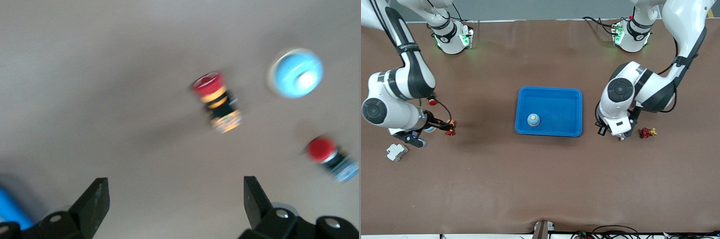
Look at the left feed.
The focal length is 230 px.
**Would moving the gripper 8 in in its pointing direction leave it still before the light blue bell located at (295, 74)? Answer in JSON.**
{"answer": false}

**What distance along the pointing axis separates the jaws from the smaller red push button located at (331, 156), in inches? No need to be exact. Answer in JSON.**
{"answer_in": 6}

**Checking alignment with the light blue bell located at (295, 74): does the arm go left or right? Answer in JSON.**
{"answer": "right"}

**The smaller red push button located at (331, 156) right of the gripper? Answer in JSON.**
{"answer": true}

